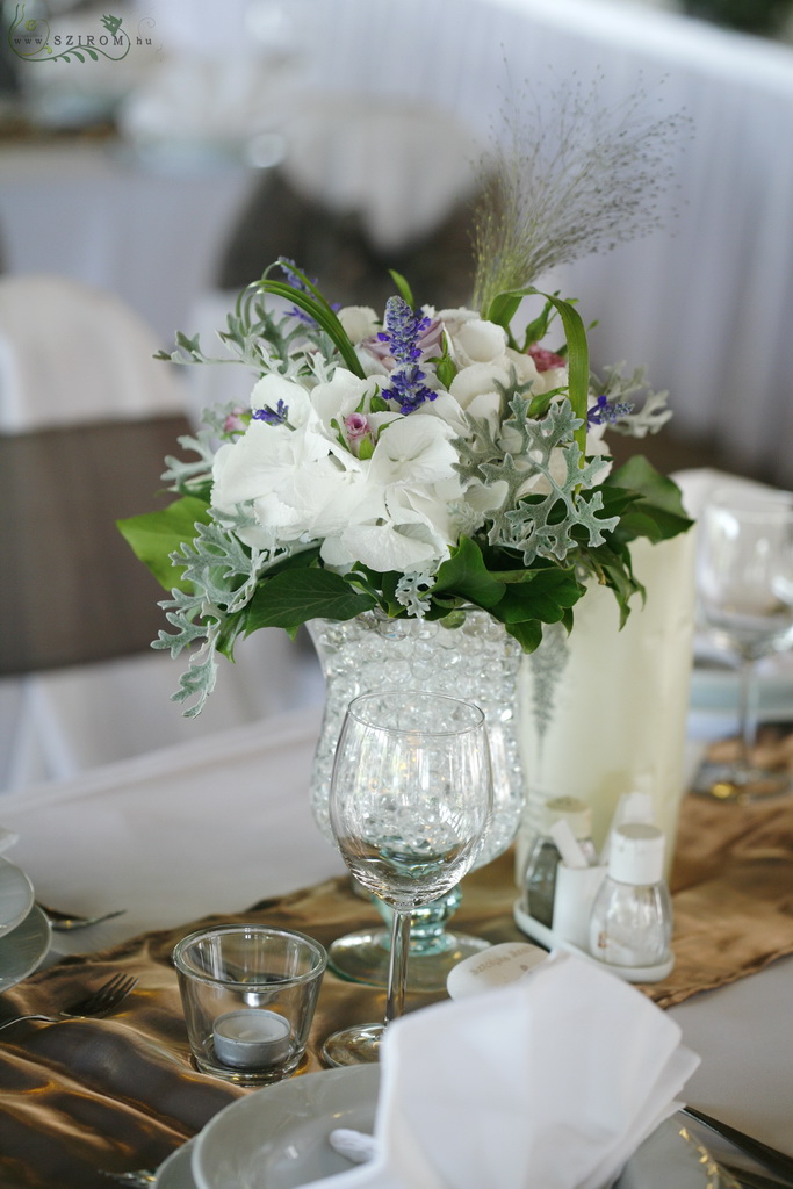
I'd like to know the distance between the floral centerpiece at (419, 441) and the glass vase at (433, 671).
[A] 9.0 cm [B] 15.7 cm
B
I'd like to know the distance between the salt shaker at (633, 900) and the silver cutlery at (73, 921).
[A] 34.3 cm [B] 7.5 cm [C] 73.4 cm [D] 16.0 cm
A
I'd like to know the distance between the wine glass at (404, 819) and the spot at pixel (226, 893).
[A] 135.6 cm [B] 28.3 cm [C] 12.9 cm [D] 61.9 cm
B
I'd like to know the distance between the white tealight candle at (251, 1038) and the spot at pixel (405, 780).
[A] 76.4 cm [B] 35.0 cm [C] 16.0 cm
C
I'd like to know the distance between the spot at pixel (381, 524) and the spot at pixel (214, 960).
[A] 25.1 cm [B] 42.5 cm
A
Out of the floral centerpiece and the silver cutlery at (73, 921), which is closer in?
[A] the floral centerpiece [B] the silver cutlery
A
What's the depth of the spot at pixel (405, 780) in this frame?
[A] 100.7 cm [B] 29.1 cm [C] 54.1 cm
A
